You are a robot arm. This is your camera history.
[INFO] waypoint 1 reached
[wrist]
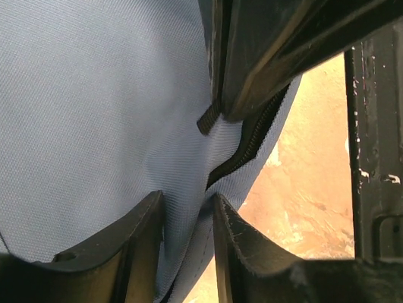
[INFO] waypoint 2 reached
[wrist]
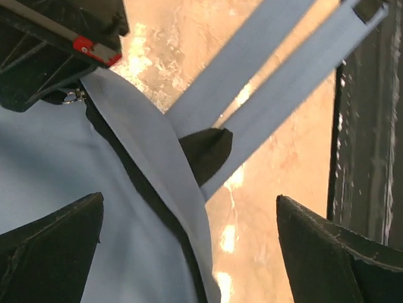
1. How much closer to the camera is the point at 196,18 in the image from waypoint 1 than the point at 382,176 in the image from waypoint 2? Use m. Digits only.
0.152
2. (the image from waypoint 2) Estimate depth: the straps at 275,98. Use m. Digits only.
0.316
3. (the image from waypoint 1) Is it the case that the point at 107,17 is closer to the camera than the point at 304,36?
No.
